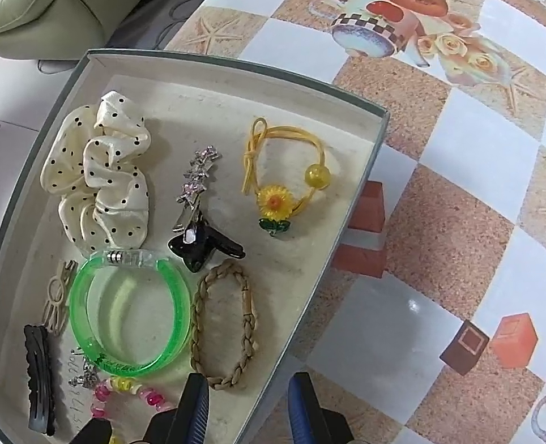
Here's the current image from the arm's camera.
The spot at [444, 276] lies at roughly 167 mm from the camera.
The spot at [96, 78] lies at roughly 227 mm from the camera.
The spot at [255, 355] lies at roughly 174 mm from the camera.
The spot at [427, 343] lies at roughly 161 mm from the camera.
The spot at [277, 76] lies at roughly 176 mm from the camera.
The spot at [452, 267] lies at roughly 167 mm from the camera.
